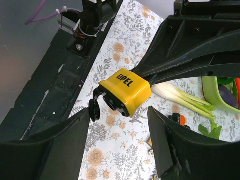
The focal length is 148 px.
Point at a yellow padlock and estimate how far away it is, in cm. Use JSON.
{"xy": [125, 90], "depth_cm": 13.9}
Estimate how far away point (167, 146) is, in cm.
8.7
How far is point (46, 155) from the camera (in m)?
0.06
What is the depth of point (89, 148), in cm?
39.5
